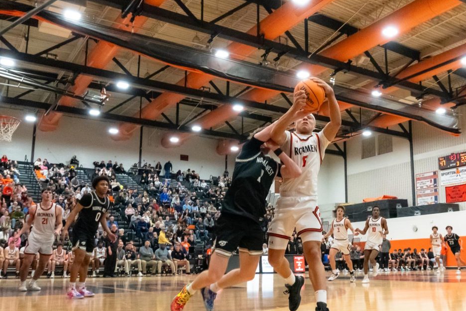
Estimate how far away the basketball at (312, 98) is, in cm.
375.0
